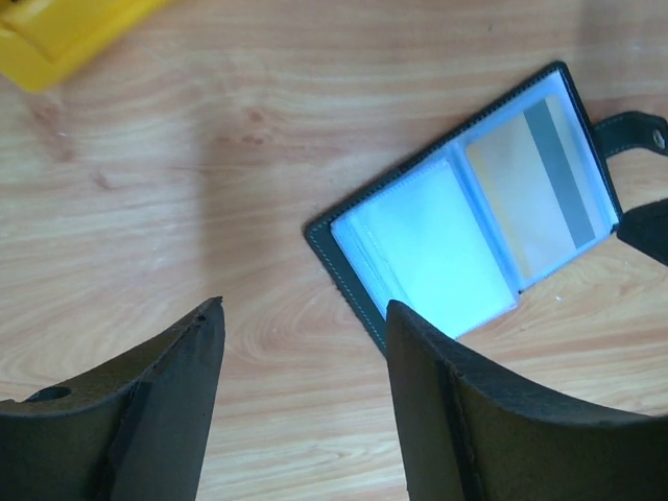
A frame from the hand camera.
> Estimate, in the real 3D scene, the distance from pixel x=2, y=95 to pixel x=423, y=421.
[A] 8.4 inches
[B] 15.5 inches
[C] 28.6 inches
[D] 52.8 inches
[A] 8.4 inches
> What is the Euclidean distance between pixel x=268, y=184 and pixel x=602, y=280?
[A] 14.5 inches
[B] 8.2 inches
[B] 8.2 inches
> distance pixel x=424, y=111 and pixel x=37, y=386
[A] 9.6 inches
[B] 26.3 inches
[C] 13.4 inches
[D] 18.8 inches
[A] 9.6 inches
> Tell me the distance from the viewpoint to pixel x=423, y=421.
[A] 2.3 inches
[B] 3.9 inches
[B] 3.9 inches
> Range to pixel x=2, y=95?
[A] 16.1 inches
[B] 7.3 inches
[B] 7.3 inches
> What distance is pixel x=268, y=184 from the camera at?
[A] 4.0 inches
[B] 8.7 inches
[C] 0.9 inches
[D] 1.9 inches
[B] 8.7 inches
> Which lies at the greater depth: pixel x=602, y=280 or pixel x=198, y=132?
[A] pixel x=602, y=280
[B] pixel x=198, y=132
[A] pixel x=602, y=280
